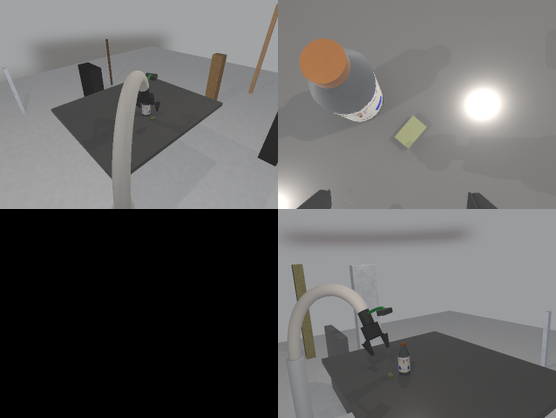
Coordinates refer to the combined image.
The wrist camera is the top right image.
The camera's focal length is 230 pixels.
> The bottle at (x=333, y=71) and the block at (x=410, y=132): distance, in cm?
about 14.9 cm
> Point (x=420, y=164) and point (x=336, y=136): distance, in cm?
about 11.1 cm
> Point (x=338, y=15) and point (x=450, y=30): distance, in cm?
about 15.3 cm
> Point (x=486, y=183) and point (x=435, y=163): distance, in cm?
about 6.5 cm
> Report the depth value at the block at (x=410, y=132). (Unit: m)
about 0.273 m
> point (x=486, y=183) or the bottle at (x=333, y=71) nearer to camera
the bottle at (x=333, y=71)
